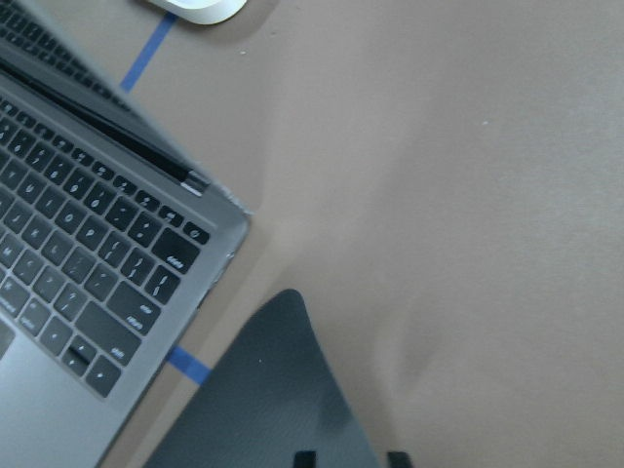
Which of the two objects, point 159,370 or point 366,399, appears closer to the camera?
point 366,399

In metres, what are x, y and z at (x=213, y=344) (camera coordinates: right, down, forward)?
(-0.052, 0.059, 0.235)

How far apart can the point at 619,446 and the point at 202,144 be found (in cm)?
24.9

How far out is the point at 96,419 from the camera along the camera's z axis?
0.234 metres

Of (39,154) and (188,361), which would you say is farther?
(39,154)

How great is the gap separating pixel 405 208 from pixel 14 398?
9.37 inches

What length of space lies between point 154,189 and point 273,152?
2.84 inches

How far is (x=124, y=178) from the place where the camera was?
0.264 meters

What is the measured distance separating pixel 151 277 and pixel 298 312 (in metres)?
0.084

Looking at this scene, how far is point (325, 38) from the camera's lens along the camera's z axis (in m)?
0.259

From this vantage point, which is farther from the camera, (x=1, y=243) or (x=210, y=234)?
(x=1, y=243)

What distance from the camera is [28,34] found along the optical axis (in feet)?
1.035

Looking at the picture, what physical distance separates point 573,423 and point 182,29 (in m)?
0.301

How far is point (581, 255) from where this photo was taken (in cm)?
20.2

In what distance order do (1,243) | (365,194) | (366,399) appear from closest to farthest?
(366,399)
(365,194)
(1,243)

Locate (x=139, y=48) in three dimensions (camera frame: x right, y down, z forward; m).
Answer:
(-0.112, -0.119, 0.291)

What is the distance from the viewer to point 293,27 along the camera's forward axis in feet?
0.873

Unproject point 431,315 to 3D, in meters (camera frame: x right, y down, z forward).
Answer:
(0.056, 0.039, 0.212)

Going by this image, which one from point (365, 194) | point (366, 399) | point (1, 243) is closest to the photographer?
point (366, 399)

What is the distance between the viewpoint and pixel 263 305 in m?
0.232

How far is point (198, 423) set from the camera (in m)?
0.224

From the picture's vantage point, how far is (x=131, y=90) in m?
0.285

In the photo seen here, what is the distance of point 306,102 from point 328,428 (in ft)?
0.559
